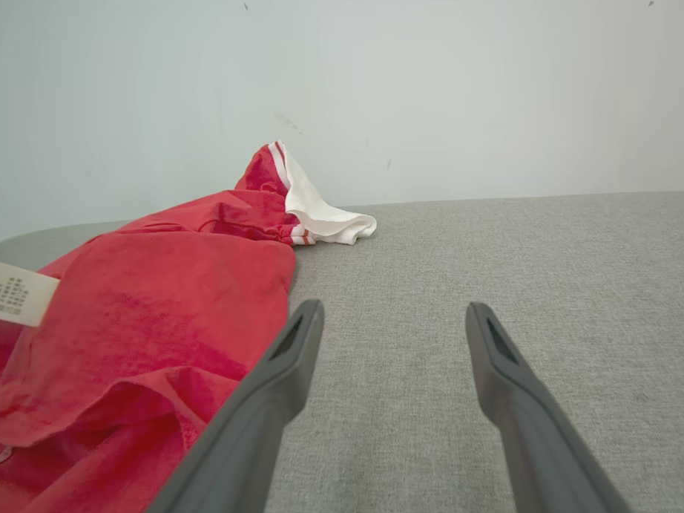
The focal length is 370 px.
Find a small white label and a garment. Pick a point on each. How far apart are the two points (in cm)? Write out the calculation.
Small white label: pixel (9, 292), depth ≈ 16.4 cm
Garment: pixel (101, 413), depth ≈ 14.7 cm
Offset in the image plane ≈ 7.6 cm
Depth offset = 16.4 − 14.7 = 1.7 cm
Straight-line distance = √(offset in the image plane² + depth offset²) = √(7.6² + 1.7²) = 7.8 cm
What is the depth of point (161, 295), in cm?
18.5
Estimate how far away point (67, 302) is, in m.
0.18
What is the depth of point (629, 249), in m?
0.28
